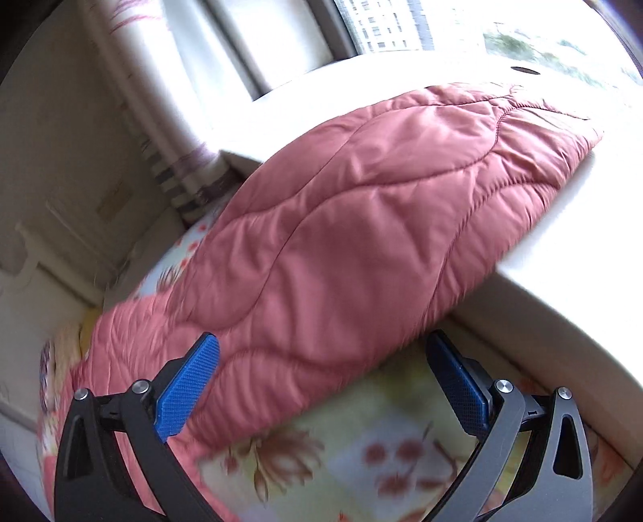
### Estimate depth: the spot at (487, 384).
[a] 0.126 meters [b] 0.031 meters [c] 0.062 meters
c

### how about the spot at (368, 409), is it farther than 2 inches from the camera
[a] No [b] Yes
b

